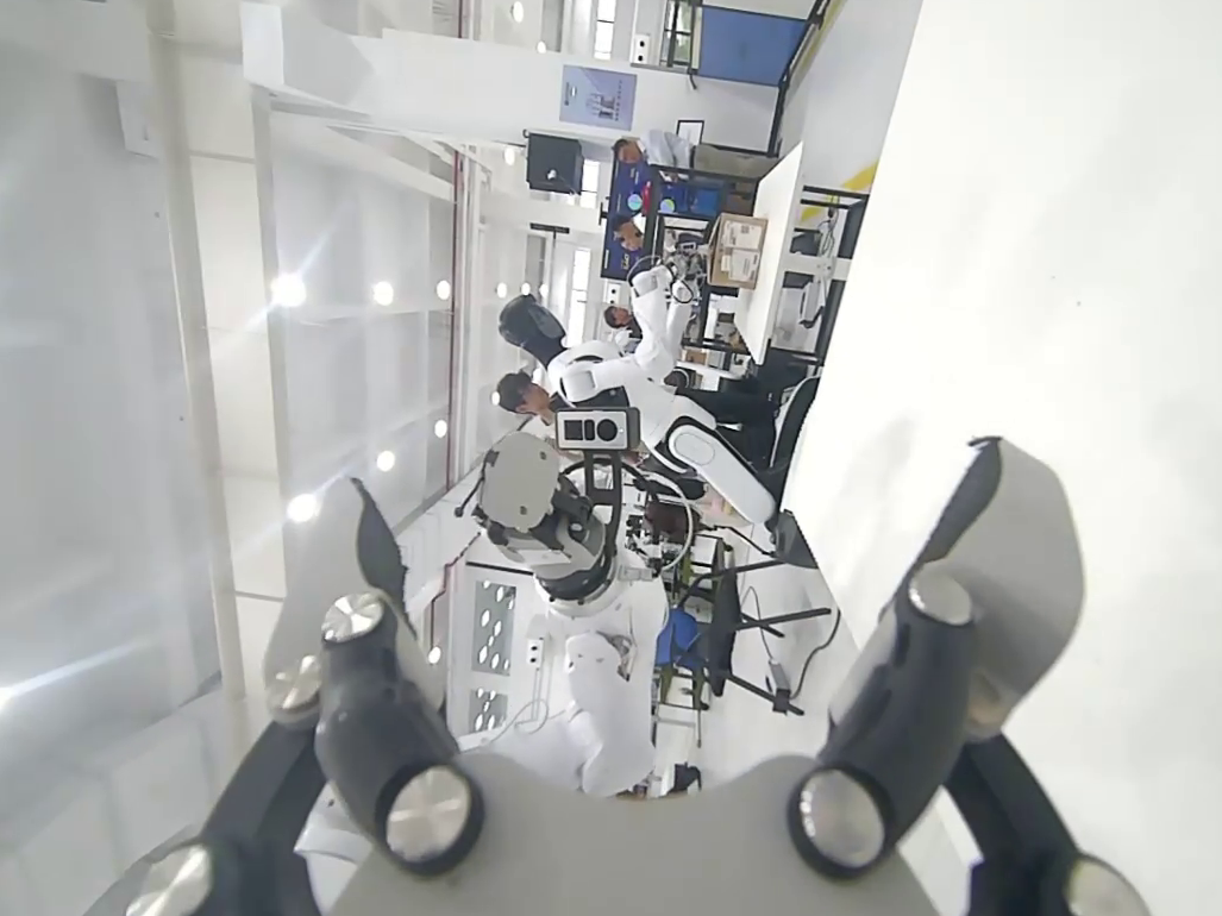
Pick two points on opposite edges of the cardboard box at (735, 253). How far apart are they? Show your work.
True size ≈ 22.7 cm
Edge pixels: (731, 287), (740, 215)
Apparent size = sqrt((740 - 731)^2 + (287 - 215)^2) = 73 px
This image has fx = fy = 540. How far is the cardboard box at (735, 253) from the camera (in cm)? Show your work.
Distance from the camera = focal length * true size / apparent size = 540 * 22.7 / 73 = 167.9 cm
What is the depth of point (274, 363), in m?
3.457
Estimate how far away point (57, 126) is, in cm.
240.1
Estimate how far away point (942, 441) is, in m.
0.353
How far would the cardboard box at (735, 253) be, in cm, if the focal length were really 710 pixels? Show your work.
Distance from the camera = focal length * true size / apparent size = 710 * 22.7 / 73 = 220.8 cm
